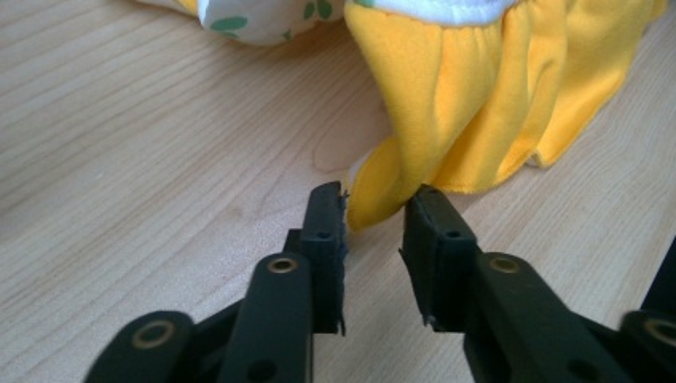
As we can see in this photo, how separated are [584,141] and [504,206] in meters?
0.062

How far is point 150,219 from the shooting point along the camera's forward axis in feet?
0.398

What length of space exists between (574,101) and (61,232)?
21.6 cm

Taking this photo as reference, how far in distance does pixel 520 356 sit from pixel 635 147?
0.174 m

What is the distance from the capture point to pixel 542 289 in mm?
62

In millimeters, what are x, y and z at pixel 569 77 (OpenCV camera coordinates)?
(104, -51, 154)

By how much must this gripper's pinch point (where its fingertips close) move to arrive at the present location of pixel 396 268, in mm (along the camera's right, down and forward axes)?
(12, 21, 14)

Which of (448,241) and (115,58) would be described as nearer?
(448,241)

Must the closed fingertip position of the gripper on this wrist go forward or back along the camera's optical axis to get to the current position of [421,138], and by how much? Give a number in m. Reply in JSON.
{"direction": "back", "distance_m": 0.035}

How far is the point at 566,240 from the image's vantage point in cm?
14.3

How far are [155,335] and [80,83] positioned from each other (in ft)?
0.420

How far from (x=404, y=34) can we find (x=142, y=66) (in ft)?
0.403

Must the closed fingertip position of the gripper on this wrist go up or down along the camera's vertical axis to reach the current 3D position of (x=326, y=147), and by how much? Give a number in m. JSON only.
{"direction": "up", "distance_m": 0.026}

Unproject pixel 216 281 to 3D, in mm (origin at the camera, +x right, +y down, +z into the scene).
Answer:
(-41, 30, 117)

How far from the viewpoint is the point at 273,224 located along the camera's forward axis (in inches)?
5.01

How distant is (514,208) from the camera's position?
0.477 ft

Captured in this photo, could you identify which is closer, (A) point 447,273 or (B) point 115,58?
(A) point 447,273

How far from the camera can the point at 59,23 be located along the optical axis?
14.7 cm

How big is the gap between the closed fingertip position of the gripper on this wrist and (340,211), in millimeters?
27

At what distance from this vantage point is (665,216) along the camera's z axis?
6.13 inches

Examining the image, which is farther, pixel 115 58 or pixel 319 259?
pixel 115 58

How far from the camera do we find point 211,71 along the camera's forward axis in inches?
5.87

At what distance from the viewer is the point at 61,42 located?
14.4 centimetres

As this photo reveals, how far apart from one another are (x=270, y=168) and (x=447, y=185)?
67 millimetres

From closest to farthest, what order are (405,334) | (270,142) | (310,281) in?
1. (310,281)
2. (405,334)
3. (270,142)

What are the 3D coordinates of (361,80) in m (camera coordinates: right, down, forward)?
(0.010, -0.051, 0.159)

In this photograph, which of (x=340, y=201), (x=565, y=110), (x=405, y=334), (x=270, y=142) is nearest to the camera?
(x=340, y=201)
